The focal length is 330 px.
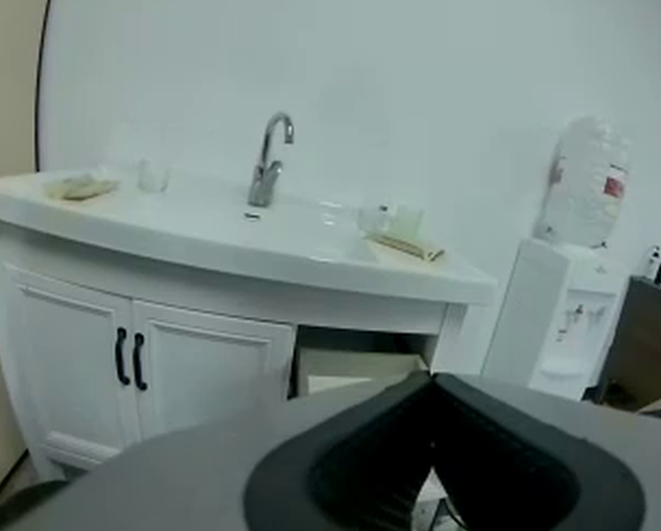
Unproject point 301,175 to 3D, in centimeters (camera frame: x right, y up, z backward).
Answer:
(-9.2, 26.1, -96.0)

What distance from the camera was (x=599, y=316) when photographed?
880 millimetres

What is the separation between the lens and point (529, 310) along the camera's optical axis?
989 millimetres

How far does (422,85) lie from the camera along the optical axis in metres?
0.884

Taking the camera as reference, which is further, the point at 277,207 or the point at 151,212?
the point at 277,207

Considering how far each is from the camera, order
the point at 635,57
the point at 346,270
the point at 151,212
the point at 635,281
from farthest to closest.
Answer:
the point at 635,281 → the point at 635,57 → the point at 151,212 → the point at 346,270

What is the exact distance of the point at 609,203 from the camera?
790 mm

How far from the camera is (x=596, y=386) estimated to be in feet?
4.628

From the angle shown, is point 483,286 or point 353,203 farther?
point 353,203

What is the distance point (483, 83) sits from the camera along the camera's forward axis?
0.883 meters

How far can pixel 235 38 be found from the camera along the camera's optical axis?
2.706 feet

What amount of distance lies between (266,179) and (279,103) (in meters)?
0.236

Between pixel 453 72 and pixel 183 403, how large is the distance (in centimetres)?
112.6

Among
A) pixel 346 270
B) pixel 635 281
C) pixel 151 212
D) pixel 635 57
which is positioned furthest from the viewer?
pixel 635 281

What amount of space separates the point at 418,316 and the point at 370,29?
0.826m

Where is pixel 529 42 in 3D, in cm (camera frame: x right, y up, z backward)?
(65.4, 78.2, -83.4)

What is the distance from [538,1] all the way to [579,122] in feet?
1.617

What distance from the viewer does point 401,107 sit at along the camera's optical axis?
90.5cm

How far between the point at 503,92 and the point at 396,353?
2.953 ft

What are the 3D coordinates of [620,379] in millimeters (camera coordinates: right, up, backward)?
(1434, -664, -1246)

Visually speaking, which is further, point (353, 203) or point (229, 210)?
point (353, 203)

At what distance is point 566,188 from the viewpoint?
35.24 inches

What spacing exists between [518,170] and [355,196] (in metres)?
0.588
